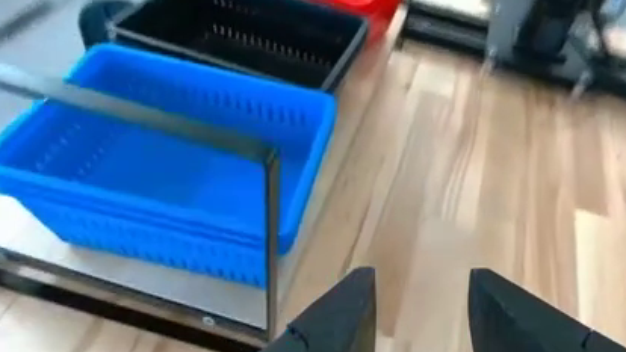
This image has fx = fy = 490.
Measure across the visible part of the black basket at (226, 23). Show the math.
Actual size ≈ 16.2 cm
Edge pixels: (142, 1), (356, 53)
Size in the image = √((356 − 142)² + (53 − 1)²) = 220 px
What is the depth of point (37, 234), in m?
0.292
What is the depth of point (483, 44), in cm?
58.4
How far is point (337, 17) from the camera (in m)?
0.398
